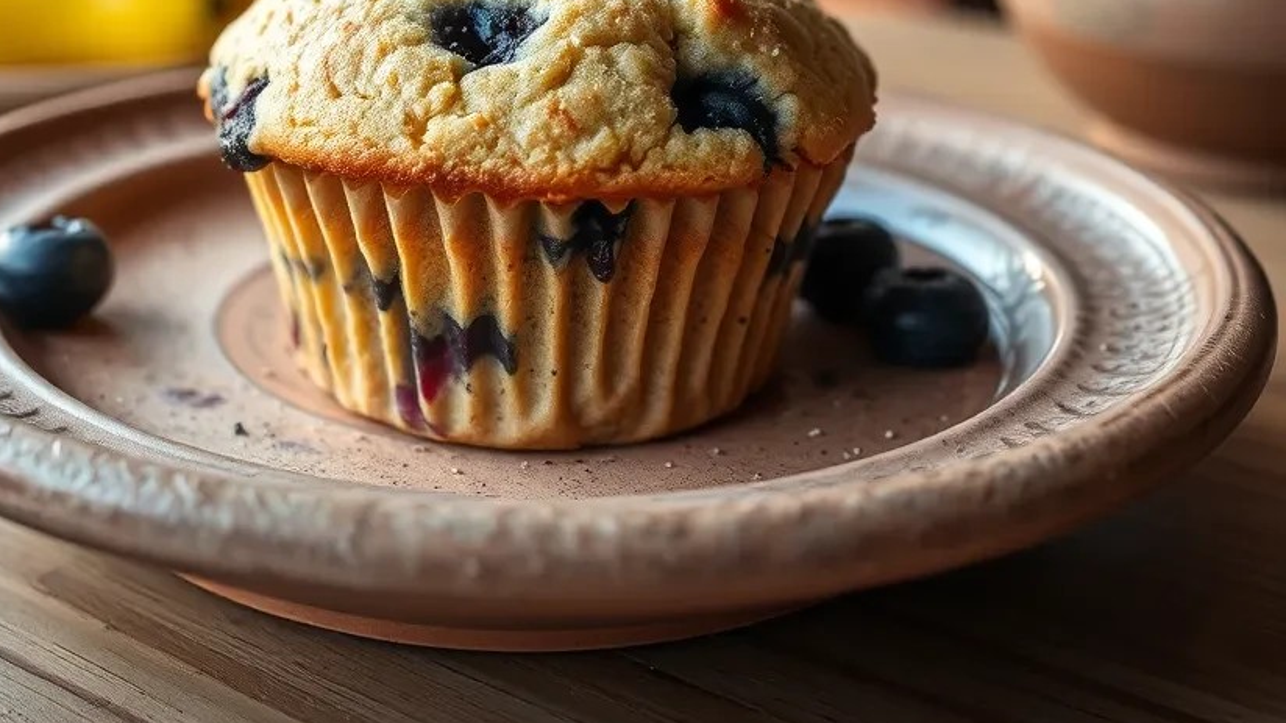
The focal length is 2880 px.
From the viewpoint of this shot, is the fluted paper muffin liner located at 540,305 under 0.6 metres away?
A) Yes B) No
A) Yes
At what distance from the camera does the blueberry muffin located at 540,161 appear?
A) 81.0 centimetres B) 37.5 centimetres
B) 37.5 centimetres
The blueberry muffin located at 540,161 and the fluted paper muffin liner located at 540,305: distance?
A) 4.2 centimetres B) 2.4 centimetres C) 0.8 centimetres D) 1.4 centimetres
B) 2.4 centimetres
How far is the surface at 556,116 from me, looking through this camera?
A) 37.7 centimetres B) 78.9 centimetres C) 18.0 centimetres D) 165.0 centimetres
A) 37.7 centimetres
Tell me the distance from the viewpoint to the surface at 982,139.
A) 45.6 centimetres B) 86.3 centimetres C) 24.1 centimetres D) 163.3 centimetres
A) 45.6 centimetres
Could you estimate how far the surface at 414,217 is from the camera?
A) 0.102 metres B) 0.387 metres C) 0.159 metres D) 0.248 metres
B) 0.387 metres
